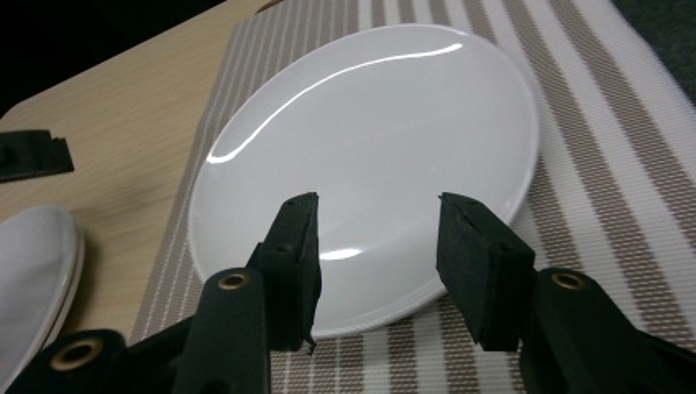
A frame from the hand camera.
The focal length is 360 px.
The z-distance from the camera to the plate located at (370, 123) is 22.5 centimeters.
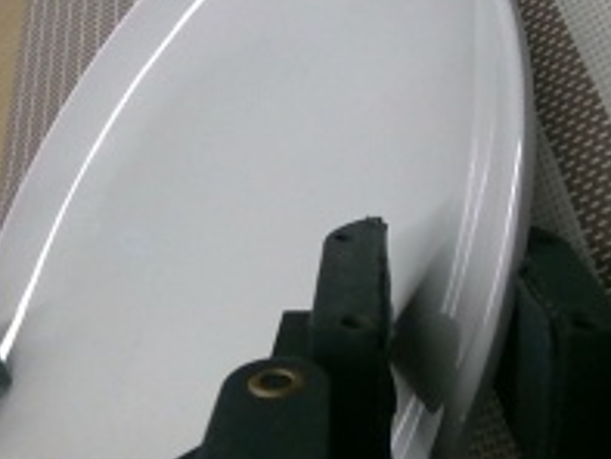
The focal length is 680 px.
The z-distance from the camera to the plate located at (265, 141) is 17.2 centimeters.
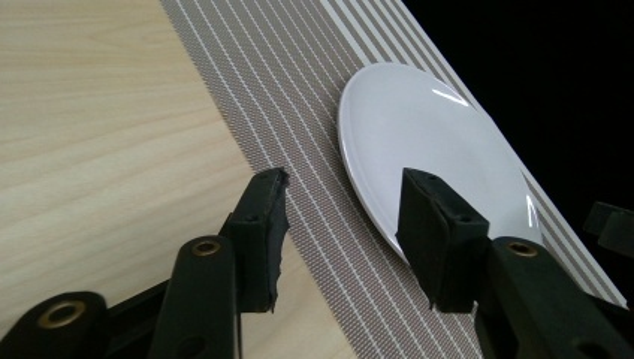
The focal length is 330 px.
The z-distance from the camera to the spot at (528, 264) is 6.5 centimeters.
